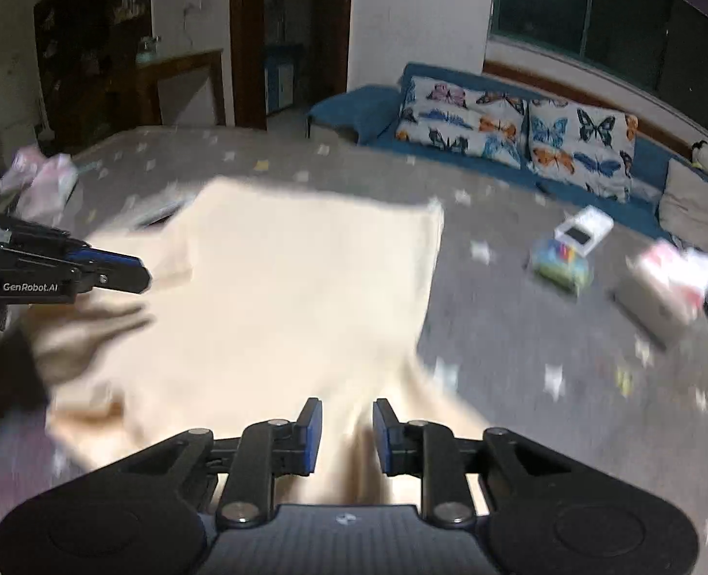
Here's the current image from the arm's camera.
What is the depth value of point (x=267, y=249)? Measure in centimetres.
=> 32.8 cm
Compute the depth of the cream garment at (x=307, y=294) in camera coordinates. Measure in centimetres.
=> 28.4 cm
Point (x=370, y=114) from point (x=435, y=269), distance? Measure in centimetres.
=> 127.3 cm
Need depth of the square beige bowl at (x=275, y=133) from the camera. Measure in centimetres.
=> not in the image
